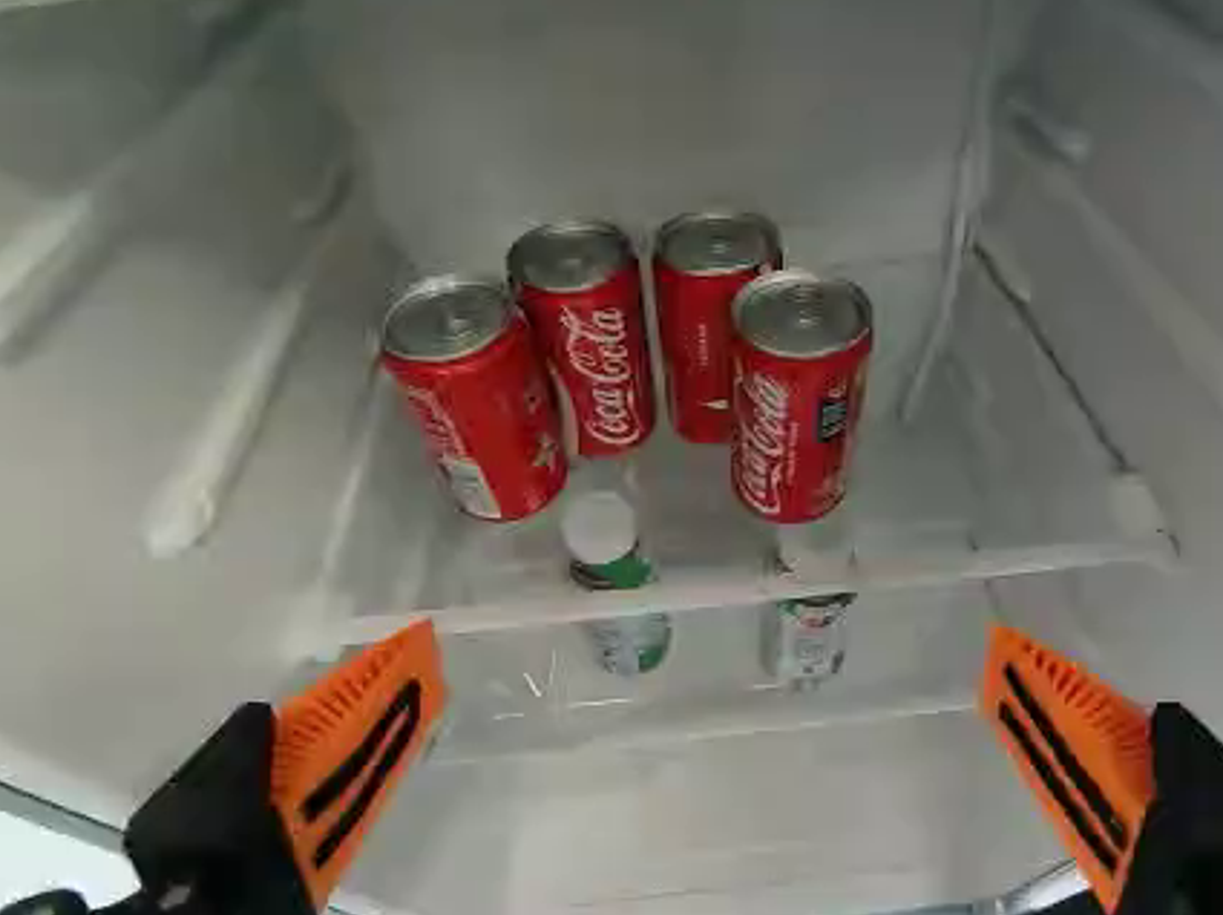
**Imagine looking back at the camera from the far side of the scene. Would the red can at (458, 343) be on your right or left compared to the door-rack can at (706, 251)?**
right

**If the camera were pointing due south, would the door-rack can at (706, 251) be east or west of the red can at (458, 343)?**
west

